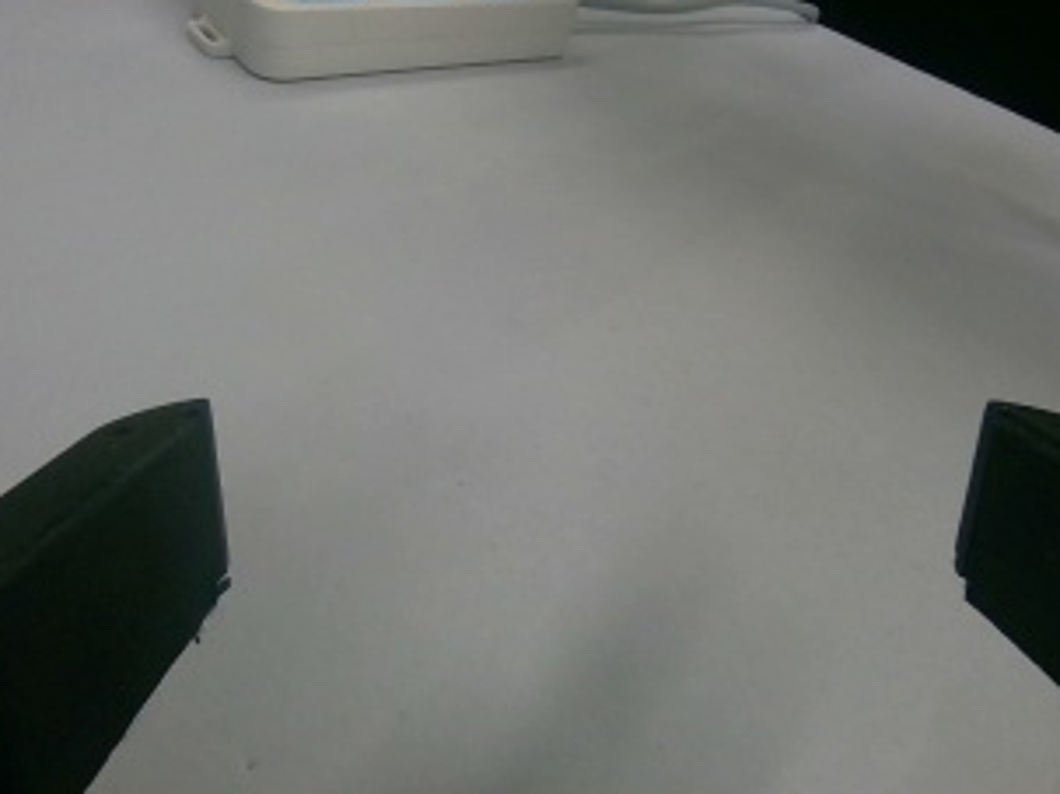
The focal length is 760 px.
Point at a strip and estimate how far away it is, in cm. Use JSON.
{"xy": [383, 8], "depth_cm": 29.5}
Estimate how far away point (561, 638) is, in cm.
16.0
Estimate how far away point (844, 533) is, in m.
0.202
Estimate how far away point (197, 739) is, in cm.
13.0
